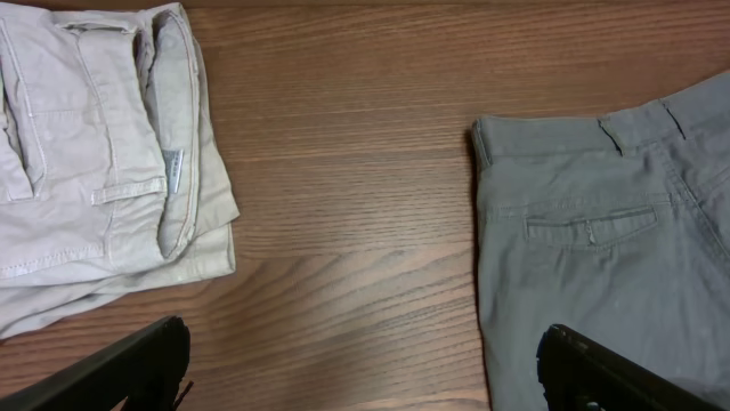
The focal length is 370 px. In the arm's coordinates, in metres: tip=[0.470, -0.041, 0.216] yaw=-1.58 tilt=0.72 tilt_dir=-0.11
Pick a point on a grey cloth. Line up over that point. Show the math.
Grey cloth: pixel (605, 194)
Spot straight below the gripper: (338, 315)
Error right in the image ≈ 0.253 m
Error up in the image ≈ 0.114 m
Image right, in the arm's axes = (cos(yaw), sin(yaw)) = (cos(-1.58), sin(-1.58)) = (-0.009, -1.000)
Image up, in the arm's axes = (-sin(yaw), cos(yaw)) = (1.000, -0.009)
Move = error right × image right + error up × image up = 0.253 × (-0.009, -1.000) + 0.114 × (1.000, -0.009) = (0.112, -0.254) m
Goal = tip + move = (0.470, -0.041) + (0.112, -0.254) = (0.582, -0.295) m
Distance to move = √(0.112² + (-0.254)²) = 0.278 m
Lined up already (within 0.02 m)? 0.278 ≥ 0.02, so no
